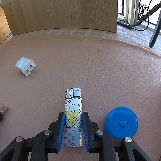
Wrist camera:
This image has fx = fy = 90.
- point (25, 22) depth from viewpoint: 31.8 centimetres
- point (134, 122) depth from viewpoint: 10.3 centimetres
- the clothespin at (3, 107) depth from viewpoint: 14.1 centimetres
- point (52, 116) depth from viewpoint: 13.6 centimetres
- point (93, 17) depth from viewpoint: 23.7 centimetres
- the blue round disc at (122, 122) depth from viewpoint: 10.6 centimetres
